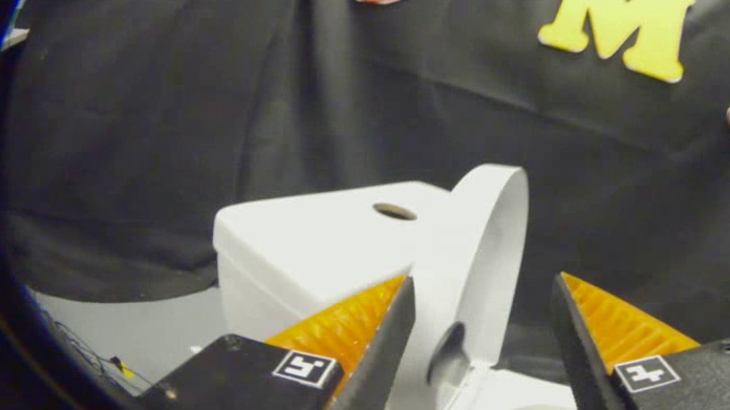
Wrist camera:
How far away does the white tank near (317, 247) sit from the point where this was shot, in inches? Answer in a sentence.
Answer: It's 8.8 inches away.
What distance is the point at (506, 67) from the camera at, in inches? Tell me briefly.
Answer: Somewhere near 29.4 inches.
Compared with the point at (700, 234), is the point at (681, 58) closer to the camera?
Answer: Yes
Quick one: depth of the point at (477, 62), in inches? Tell me briefly.
Answer: Estimated at 30.9 inches.
What's the straight distance from the white tank near (317, 247) over to the point at (712, 98), in inches? Tell me briefly.
Answer: About 37.6 inches.
